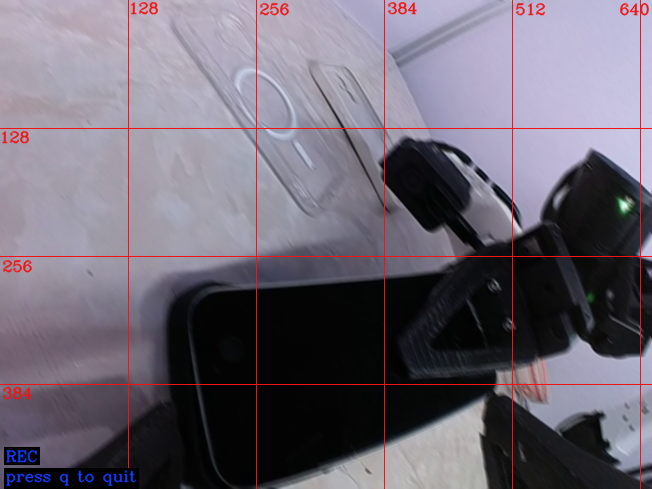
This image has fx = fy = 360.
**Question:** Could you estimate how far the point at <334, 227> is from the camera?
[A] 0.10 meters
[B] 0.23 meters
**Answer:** B

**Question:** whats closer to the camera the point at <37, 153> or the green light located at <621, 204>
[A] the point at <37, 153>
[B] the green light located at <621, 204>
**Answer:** A

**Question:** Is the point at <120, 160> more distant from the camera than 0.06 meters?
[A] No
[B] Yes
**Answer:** B

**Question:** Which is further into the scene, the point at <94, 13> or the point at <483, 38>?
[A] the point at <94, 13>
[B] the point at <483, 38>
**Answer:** B

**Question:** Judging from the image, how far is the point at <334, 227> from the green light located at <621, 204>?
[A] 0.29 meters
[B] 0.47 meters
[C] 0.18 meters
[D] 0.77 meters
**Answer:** C

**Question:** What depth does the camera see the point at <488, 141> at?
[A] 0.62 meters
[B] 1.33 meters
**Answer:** A

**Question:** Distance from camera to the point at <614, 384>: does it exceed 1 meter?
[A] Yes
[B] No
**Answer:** B

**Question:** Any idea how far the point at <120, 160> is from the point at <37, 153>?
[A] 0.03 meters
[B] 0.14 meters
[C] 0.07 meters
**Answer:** A

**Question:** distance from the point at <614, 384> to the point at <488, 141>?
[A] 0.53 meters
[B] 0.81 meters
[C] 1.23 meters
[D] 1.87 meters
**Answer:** A

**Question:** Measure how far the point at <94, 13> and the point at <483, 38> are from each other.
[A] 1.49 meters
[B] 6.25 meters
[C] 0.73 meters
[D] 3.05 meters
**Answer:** C

